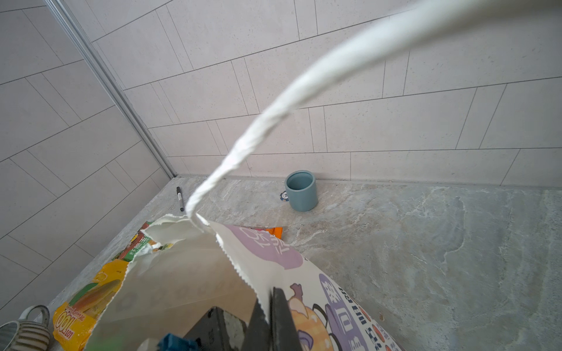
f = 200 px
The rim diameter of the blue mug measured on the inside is 6.5 cm.
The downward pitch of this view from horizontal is 36 deg.
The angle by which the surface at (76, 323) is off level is 14 deg.
